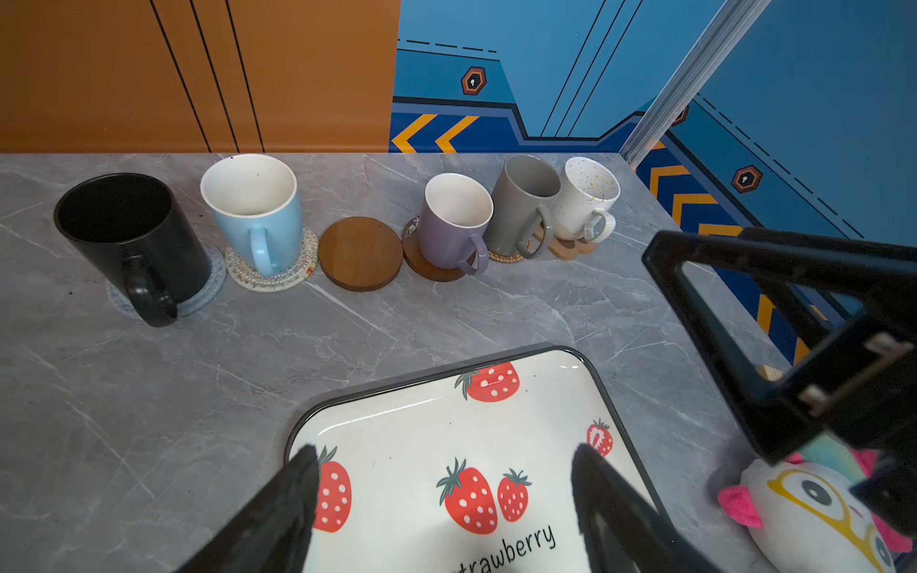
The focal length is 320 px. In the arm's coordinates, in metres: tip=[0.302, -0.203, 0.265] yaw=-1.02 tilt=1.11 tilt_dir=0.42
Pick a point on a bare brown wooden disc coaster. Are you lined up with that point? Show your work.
Bare brown wooden disc coaster: at (359, 254)
Going straight down, the gripper lands at: (375, 512)
Offset right in the picture ≈ -0.054 m
Offset up in the picture ≈ 0.262 m
Picture right, in the arm's axes = (cos(yaw), sin(yaw)) = (cos(-1.02), sin(-1.02)) = (0.523, -0.852)
Picture up, in the arm's axes = (-sin(yaw), cos(yaw)) = (0.852, 0.523)
Move = offset right × picture right + offset up × picture up = -0.054 × (0.523, -0.852) + 0.262 × (0.852, 0.523) = (0.195, 0.183) m
Target = tip + move = (0.302, -0.203) + (0.195, 0.183) = (0.497, -0.020) m
Distance to move = √(0.195² + 0.183²) = 0.267 m
Lined up (within 0.02 m)? 0.267 ≥ 0.02, so no
